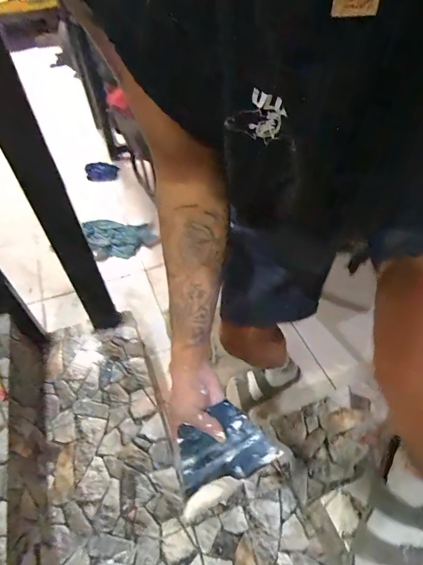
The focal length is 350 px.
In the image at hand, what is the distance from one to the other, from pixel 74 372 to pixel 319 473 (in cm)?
64.7

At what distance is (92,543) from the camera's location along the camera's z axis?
663mm

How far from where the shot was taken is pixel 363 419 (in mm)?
821

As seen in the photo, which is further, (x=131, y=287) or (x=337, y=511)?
(x=131, y=287)

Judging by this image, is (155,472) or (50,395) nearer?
(155,472)

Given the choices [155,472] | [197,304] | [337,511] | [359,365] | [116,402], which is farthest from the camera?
[359,365]

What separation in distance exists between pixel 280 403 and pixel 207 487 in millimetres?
661

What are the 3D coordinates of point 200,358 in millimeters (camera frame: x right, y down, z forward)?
(-14, 98, 448)

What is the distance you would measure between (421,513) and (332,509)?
0.440 ft

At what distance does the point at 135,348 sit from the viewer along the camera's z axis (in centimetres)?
99.1

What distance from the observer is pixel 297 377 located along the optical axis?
1.063m

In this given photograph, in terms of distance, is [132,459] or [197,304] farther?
[132,459]

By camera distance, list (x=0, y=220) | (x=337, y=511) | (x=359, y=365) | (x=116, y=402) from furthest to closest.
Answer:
1. (x=0, y=220)
2. (x=359, y=365)
3. (x=116, y=402)
4. (x=337, y=511)

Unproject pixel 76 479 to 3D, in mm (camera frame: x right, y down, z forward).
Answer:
(-289, 423, 737)

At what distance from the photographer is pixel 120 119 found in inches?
63.11

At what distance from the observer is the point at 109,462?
76.3cm

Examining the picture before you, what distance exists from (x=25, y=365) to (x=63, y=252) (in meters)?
0.358

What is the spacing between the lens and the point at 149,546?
25.61 inches

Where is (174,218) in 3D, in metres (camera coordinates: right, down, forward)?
(-0.043, -0.073, 0.416)

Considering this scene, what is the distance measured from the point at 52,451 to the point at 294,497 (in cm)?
54.1

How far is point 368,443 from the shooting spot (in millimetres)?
777

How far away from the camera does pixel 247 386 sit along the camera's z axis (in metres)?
1.030

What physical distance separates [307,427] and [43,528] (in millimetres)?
590
